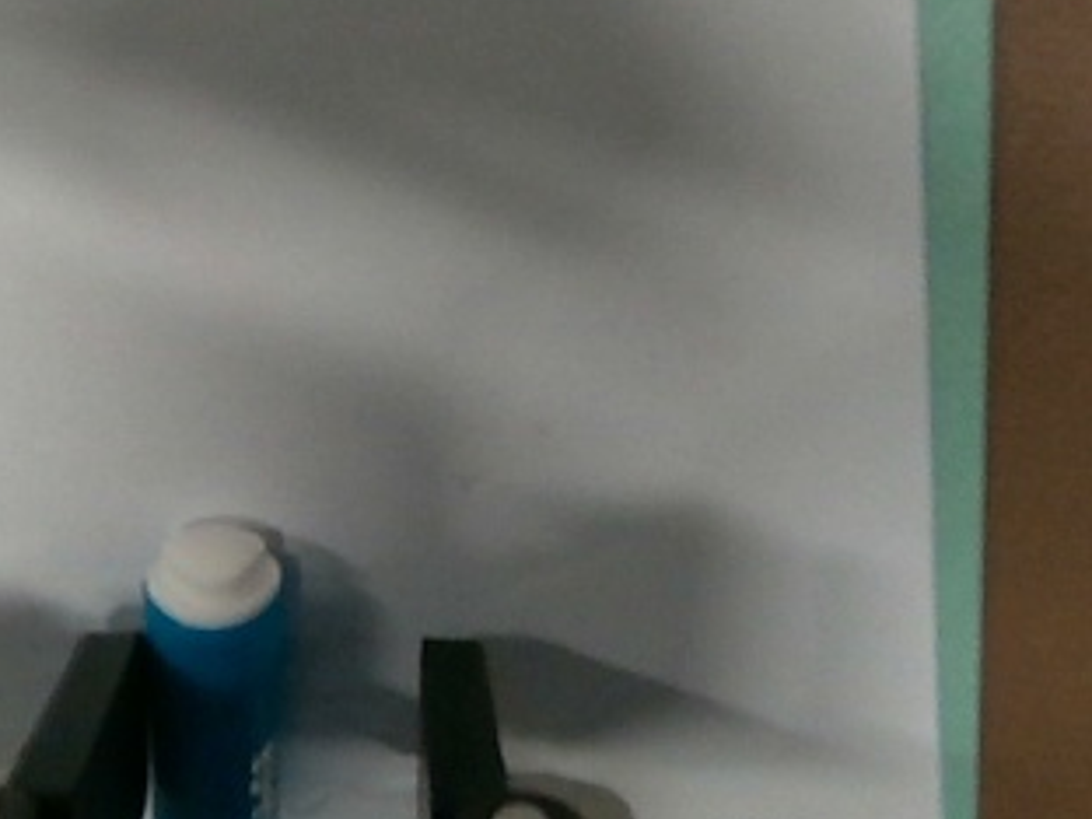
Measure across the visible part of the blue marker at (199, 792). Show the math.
True size ≈ 1.4 cm
Opposite edges: (152, 792), (274, 792)
Size in pixels = 274 - 152 = 122 px
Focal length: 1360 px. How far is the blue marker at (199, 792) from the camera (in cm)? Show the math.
Depth = focal length * true size / size in pixels = 1360 * 1.4 / 122 = 15.6 cm
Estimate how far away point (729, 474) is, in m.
0.156
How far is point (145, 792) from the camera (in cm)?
16.1
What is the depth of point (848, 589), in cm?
16.0
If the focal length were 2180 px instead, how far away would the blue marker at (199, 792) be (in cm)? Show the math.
Depth = focal length * true size / size in pixels = 2180 * 1.4 / 122 = 25.0 cm
